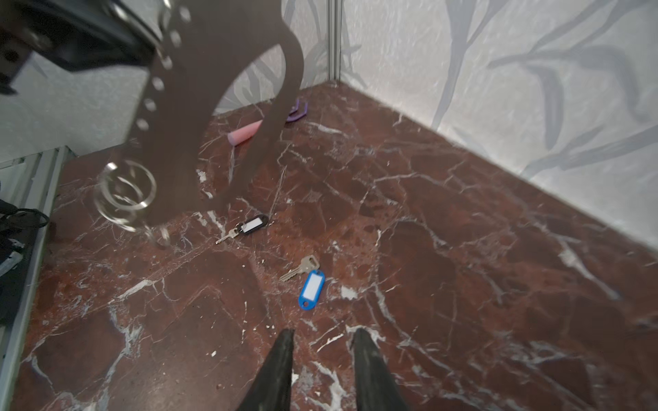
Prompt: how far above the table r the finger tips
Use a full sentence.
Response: The tool tip's height over the table is 17.2 cm.

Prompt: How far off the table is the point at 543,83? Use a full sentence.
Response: Measured up from the table, the point at 543,83 is at 12.1 cm.

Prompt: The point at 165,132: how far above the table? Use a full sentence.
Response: The point at 165,132 is 21.7 cm above the table.

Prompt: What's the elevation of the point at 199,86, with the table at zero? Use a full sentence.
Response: The point at 199,86 is 23.2 cm above the table.

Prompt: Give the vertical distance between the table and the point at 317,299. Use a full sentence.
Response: Measured up from the table, the point at 317,299 is at 0.0 cm.

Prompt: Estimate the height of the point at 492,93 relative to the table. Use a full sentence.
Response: The point at 492,93 is 8.6 cm above the table.

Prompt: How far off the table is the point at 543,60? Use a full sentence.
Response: Measured up from the table, the point at 543,60 is at 14.8 cm.

